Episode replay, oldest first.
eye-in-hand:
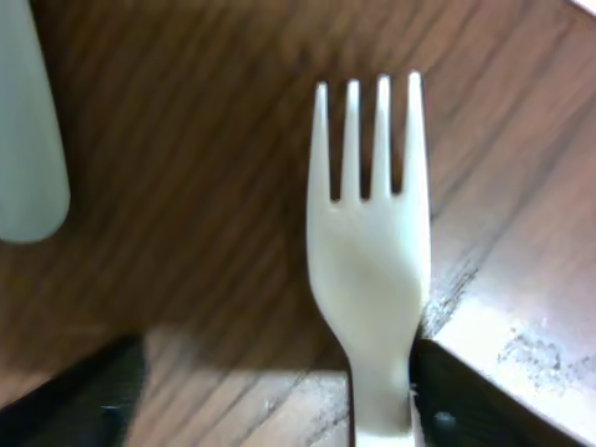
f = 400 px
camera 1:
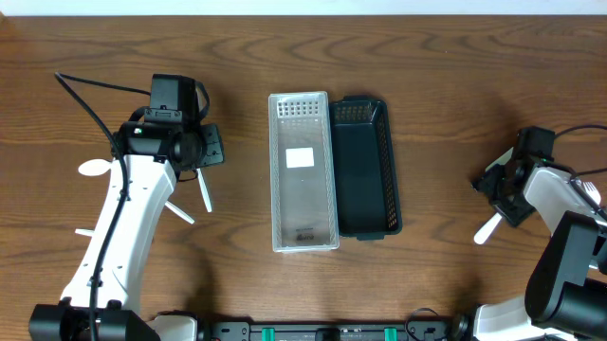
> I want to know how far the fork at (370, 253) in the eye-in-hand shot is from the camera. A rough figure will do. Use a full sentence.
The scene depth at the fork at (370, 253) in the eye-in-hand shot is 9 centimeters.
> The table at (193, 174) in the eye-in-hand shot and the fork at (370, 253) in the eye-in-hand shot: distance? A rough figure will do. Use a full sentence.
The straight-line distance between the table at (193, 174) in the eye-in-hand shot and the fork at (370, 253) in the eye-in-hand shot is 4 centimeters.
